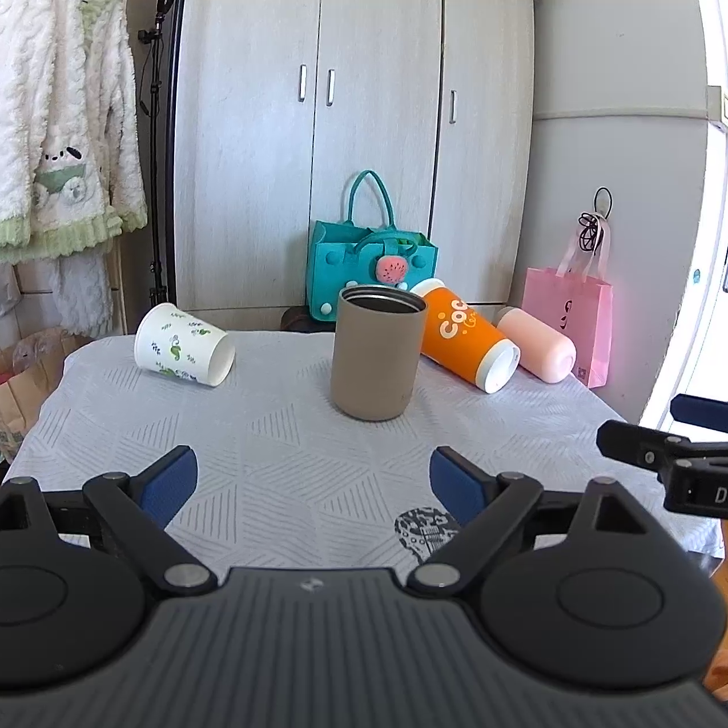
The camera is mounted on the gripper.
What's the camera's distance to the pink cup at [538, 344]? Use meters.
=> 0.447 m
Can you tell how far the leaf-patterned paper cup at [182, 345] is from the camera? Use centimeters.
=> 37.6 cm
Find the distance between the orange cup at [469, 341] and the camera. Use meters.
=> 0.419 m
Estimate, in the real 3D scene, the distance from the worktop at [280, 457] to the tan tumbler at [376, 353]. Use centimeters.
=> 11.0 cm
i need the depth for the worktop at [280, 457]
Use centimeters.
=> 31.5 cm
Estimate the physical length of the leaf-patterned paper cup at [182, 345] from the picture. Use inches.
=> 3.9 in
